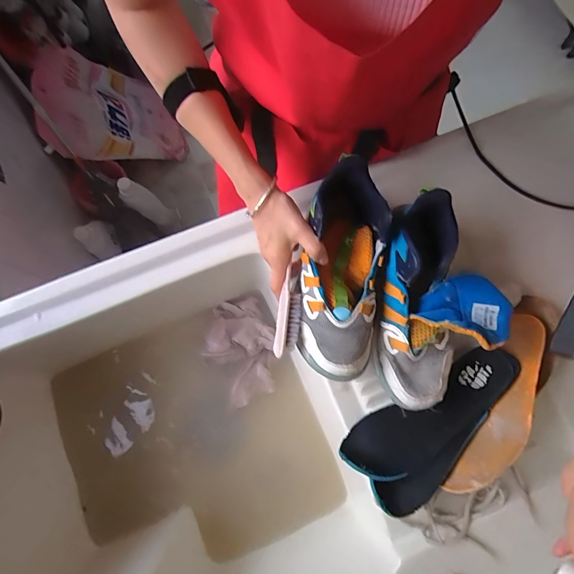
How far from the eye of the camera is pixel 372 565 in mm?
417

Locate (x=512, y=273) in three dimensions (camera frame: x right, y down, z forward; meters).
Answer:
(0.302, -0.018, 0.457)

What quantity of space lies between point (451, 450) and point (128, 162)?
1.535m

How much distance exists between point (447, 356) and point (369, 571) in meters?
0.278

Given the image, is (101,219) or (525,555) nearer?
(525,555)

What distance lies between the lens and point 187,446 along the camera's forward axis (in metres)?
0.569

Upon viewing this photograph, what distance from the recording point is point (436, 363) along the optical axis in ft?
1.291

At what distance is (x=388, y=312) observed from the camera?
1.294 ft

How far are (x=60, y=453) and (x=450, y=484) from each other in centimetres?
60.4

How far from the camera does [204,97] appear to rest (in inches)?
14.08

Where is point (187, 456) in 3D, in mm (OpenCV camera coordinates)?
(-164, 281, 564)

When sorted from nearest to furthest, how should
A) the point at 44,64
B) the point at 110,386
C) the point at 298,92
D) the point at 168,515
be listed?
the point at 298,92 → the point at 168,515 → the point at 110,386 → the point at 44,64

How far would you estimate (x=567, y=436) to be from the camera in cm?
41.8

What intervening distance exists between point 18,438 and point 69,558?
208 mm

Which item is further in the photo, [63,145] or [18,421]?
[63,145]

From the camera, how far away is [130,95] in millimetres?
1418

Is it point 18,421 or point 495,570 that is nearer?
point 495,570

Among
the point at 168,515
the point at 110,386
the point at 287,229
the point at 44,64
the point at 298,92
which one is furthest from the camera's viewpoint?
the point at 44,64

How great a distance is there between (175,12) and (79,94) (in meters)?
1.176

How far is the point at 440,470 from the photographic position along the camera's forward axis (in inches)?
15.21

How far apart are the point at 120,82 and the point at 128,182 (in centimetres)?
51.2

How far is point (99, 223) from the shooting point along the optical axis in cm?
125.2

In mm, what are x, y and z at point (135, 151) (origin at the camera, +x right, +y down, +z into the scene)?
(-636, -567, 1428)
